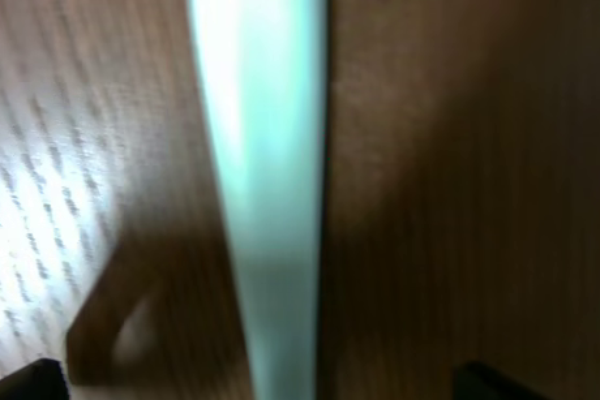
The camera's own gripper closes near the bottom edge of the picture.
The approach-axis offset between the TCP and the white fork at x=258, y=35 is 1.3 centimetres.
